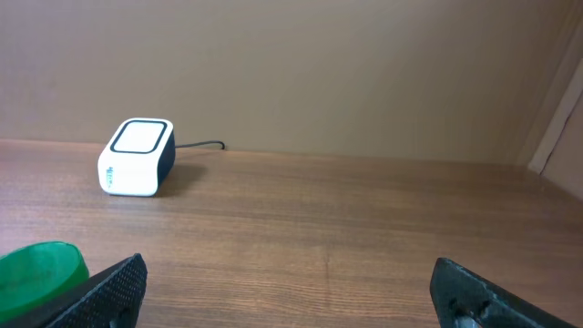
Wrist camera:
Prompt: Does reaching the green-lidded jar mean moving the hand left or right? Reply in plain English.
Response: Relative to the gripper, the green-lidded jar is on the left.

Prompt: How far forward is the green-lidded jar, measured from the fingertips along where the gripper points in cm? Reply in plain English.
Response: Measured along the approach axis, the fingertips are short of the green-lidded jar by 9 cm.

